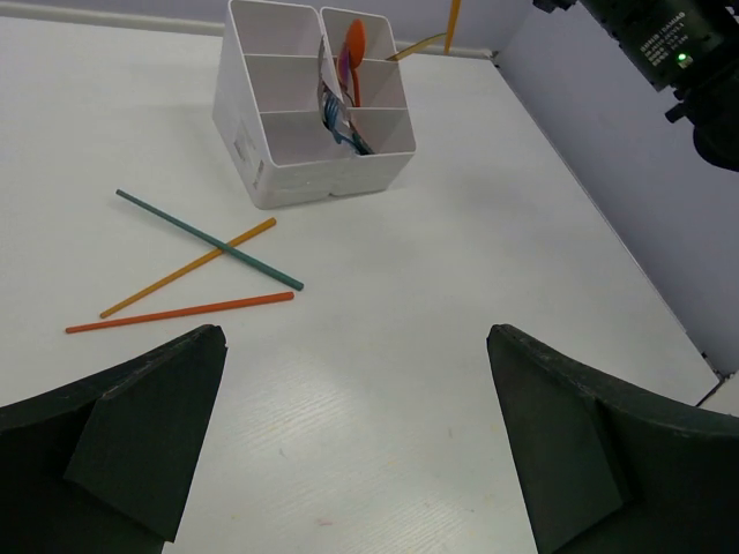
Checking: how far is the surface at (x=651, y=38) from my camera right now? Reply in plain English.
Roughly 30.5 cm from the viewpoint.
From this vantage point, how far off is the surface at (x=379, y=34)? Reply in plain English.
The camera is 52.0 cm from the surface at (x=379, y=34).
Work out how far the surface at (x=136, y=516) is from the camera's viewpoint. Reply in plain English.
It's about 9.6 cm away.
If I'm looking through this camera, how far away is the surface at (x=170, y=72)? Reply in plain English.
51.1 cm.
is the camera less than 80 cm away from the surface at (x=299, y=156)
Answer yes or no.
Yes
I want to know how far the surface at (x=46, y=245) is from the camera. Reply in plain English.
Close to 36.7 cm.
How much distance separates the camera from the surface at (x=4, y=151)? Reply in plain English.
I'd estimate 38.8 cm.
